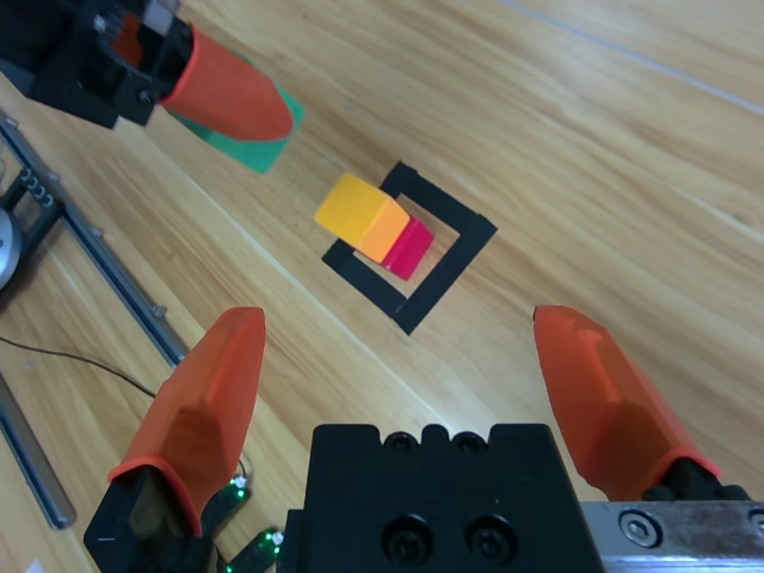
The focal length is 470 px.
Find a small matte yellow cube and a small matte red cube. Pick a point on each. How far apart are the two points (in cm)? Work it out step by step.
Small matte yellow cube: pixel (356, 211), depth ≈ 29.3 cm
Small matte red cube: pixel (404, 257), depth ≈ 33.3 cm
Gap in the image plane ≈ 4.0 cm
Depth gap = 33.3 − 29.3 = 4.0 cm
Straight-line distance = √(gap in the image plane² + depth gap²) = √(4.0² + 4.0²) = 5.7 cm
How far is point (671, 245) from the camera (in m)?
0.297
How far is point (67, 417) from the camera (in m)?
0.458
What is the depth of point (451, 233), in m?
0.353
